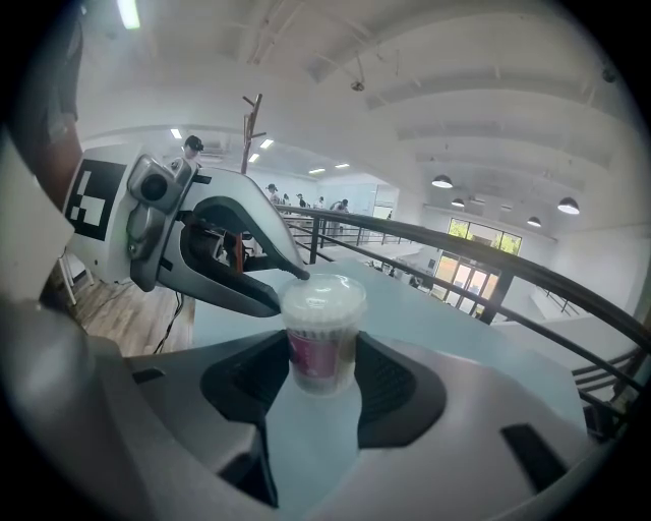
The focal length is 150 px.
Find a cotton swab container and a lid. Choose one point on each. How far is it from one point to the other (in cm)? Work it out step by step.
Cotton swab container: at (319, 350), depth ≈ 7.9 cm
Lid: at (323, 296), depth ≈ 9.5 cm
Difference across the image ≈ 2.8 cm
Depth difference = 9.5 - 7.9 = 1.6 cm
Total distance = sqrt(difference across the image^2 + depth difference^2) = sqrt(2.8^2 + 1.6^2) = 3.2 cm
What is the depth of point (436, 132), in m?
2.684
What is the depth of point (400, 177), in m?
4.502
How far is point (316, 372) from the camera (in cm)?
8.5
